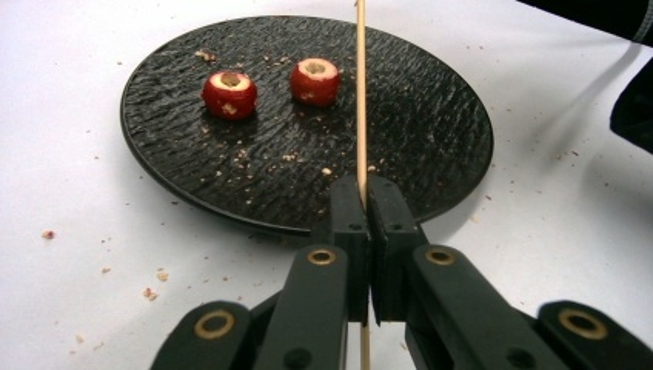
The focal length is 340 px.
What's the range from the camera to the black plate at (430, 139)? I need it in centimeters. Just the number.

19.6

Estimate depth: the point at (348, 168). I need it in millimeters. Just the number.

175

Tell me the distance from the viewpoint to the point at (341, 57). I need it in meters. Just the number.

0.251

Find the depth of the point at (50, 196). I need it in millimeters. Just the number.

153

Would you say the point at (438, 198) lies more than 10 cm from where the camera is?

yes

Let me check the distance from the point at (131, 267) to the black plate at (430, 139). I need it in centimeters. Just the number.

16.4

